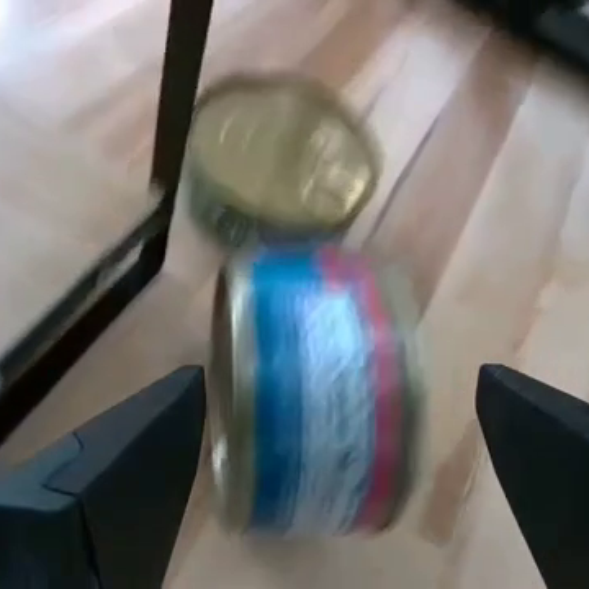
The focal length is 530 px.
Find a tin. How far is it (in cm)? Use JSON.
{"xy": [316, 382], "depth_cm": 12.5}
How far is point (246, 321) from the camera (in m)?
0.131
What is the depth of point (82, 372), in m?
0.186
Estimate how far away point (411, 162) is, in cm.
29.5
